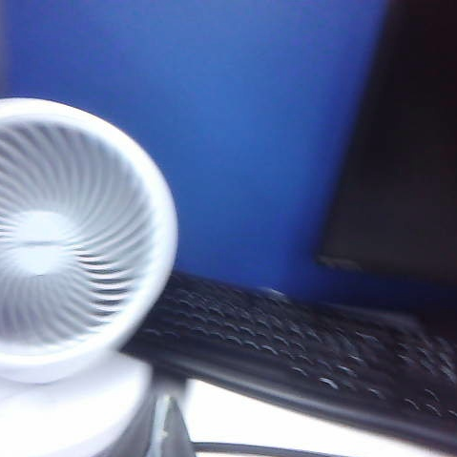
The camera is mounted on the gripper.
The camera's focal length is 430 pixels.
Can you tell me whether moving the gripper 13 cm forward would bring its fingertips beyond the keyboard at (x=370, y=371)?
Answer:
No
Should the keyboard at (x=370, y=371) be slid right or left to be centred horizontally, assuming the camera doesn't move?
Answer:
left
Which side of the image would the white fan move toward on its way to the keyboard at (x=370, y=371), the left or the right?
Answer:
right
Quick one: in the image, is the white fan down or up from the keyboard at (x=370, y=371)?
Answer:
up
